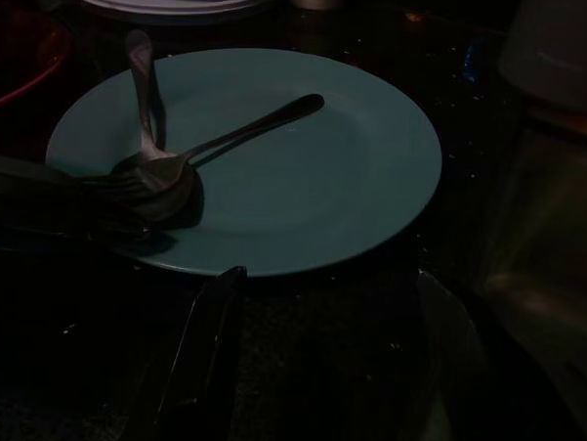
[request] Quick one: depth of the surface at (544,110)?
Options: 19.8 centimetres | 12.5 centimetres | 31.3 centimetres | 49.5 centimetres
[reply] 31.3 centimetres
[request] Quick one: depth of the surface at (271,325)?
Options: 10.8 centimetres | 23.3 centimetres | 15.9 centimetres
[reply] 15.9 centimetres
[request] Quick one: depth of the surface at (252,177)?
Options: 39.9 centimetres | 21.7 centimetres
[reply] 21.7 centimetres
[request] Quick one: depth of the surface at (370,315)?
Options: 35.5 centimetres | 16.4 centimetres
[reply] 16.4 centimetres
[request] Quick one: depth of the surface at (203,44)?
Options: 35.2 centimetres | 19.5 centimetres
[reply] 35.2 centimetres
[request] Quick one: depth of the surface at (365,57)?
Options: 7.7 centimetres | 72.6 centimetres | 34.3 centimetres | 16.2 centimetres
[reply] 34.3 centimetres
